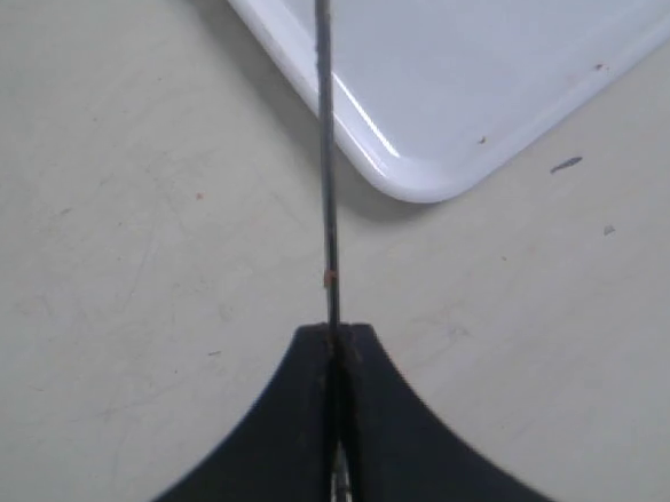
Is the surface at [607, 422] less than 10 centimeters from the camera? no
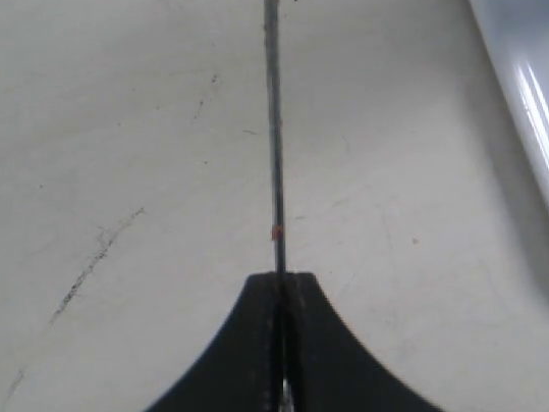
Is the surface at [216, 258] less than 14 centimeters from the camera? no
